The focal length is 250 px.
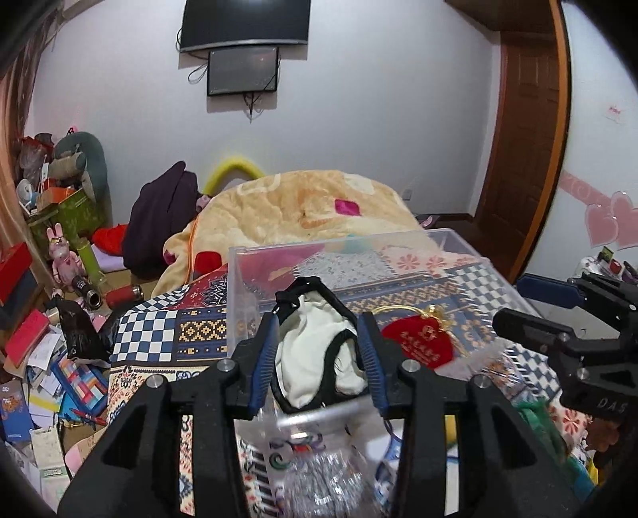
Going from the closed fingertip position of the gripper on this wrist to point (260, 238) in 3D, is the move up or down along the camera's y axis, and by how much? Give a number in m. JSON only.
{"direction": "up", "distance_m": 0.084}

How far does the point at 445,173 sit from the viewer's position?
1826mm

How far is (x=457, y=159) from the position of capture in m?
1.782

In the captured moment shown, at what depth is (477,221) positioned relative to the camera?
2.060 metres

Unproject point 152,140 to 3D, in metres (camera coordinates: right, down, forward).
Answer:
(-1.011, -0.711, 1.108)

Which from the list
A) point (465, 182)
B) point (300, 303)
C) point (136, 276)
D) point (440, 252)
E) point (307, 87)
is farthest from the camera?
point (465, 182)

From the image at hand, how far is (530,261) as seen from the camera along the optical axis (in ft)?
3.413

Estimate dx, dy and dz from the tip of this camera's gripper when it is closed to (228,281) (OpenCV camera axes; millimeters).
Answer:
(-70, -16, 50)

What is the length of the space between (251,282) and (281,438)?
0.151m

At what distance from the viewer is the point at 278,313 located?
0.692 feet

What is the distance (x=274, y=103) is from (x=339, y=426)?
4.986ft

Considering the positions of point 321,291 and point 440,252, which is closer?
point 321,291

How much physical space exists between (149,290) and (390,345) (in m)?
0.784

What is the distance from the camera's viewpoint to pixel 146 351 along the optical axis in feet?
0.644

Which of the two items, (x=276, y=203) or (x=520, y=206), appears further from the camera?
(x=520, y=206)

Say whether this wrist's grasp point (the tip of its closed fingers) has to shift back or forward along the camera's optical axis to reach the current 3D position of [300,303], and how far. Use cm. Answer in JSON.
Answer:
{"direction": "forward", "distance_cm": 9.6}

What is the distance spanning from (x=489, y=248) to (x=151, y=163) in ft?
8.777

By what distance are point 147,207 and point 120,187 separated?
0.946 meters

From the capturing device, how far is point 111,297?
534 mm

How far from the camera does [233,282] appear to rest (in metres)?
0.181

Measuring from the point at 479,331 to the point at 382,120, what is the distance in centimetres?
160.8

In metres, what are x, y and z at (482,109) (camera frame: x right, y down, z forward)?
(1.477, -1.334, 1.546)

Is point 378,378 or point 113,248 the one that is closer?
point 378,378

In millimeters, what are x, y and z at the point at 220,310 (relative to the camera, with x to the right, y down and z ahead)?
(-111, 60, 253)

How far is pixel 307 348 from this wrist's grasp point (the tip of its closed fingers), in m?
0.082

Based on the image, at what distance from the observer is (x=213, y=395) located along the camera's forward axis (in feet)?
0.199

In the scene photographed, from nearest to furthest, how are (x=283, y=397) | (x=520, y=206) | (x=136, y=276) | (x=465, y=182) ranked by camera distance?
(x=283, y=397) < (x=136, y=276) < (x=520, y=206) < (x=465, y=182)
